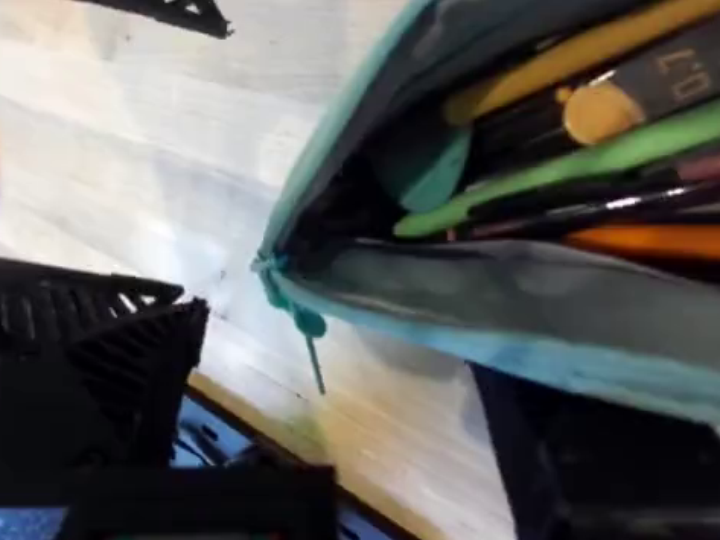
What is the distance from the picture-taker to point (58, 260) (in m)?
0.448

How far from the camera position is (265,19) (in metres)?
0.276

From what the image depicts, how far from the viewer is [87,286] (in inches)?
7.74

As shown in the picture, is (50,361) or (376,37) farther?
(376,37)

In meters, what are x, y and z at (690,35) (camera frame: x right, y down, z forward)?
(0.091, -0.065, 0.158)

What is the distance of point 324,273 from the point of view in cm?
18.5

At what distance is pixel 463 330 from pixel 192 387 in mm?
256

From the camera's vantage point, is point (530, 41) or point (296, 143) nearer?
point (530, 41)

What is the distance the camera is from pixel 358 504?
30.0 cm

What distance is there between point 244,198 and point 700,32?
0.221 metres

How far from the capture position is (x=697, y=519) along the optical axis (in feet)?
0.335

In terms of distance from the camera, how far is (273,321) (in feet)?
1.038

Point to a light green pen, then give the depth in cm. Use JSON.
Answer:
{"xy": [595, 154], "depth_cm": 17.3}

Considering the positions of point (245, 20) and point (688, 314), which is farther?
point (245, 20)

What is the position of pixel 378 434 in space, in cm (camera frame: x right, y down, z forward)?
(0.9, 8.4, 28.6)

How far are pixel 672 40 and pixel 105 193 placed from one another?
13.86 inches

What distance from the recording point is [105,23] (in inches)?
13.80

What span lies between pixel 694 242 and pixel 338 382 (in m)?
0.183

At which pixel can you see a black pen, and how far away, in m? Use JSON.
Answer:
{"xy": [684, 81], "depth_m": 0.161}
